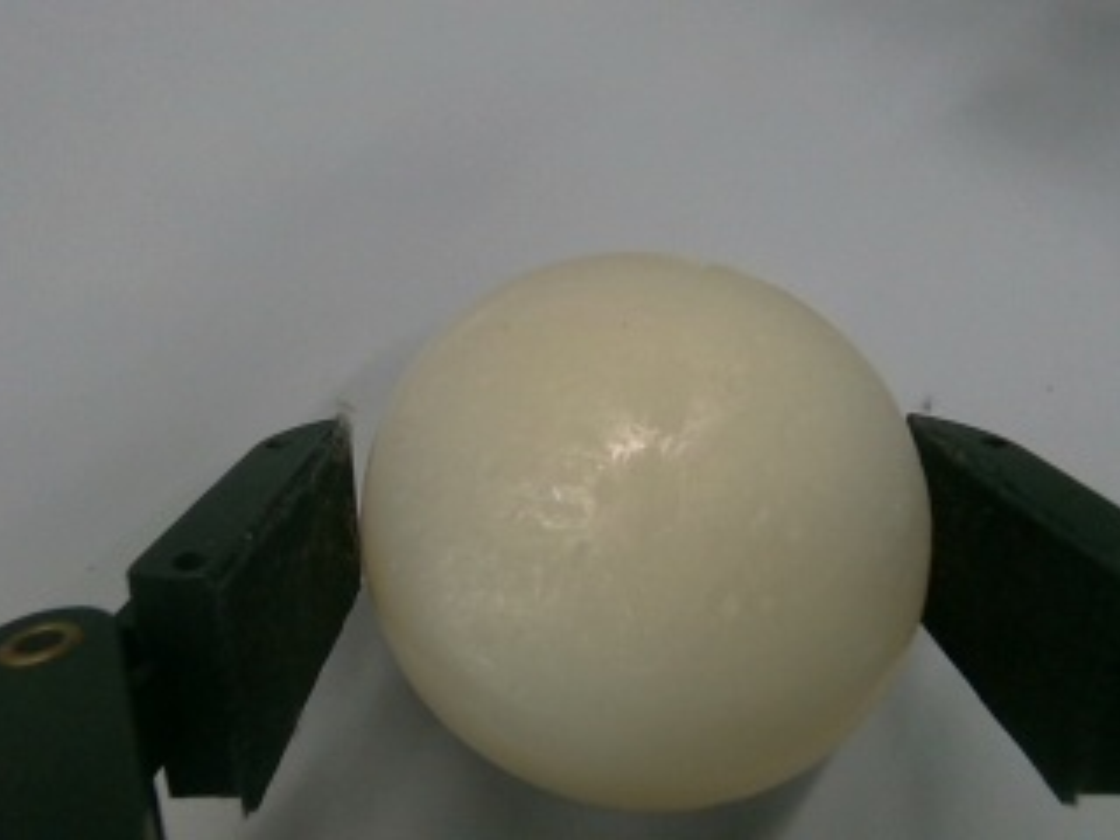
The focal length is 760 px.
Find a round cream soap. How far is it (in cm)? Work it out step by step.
Pixel: (645, 509)
Edges: (365, 532), (929, 532)
Apparent size = 929 - 365 = 564 px
True size: about 5.6 cm
Distance = focal length * true size / apparent size = 760 * 5.6 / 564 = 7.5 cm
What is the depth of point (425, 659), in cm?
7.1
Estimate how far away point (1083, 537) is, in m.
0.067
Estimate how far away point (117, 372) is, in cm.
12.7
